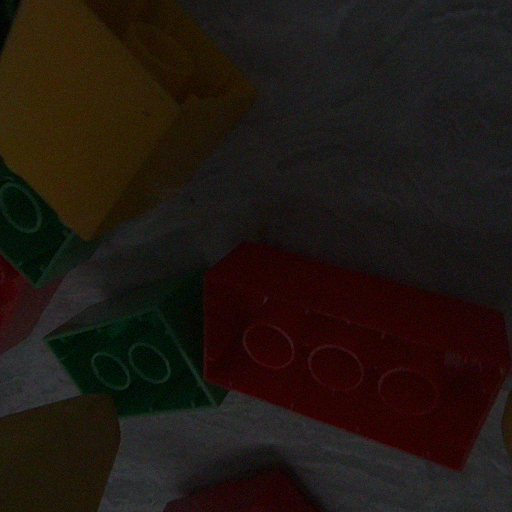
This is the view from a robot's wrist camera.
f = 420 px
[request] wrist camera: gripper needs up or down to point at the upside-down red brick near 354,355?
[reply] up
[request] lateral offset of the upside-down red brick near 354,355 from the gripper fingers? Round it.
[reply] 1 cm right
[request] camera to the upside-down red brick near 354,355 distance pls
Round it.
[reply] 9 cm
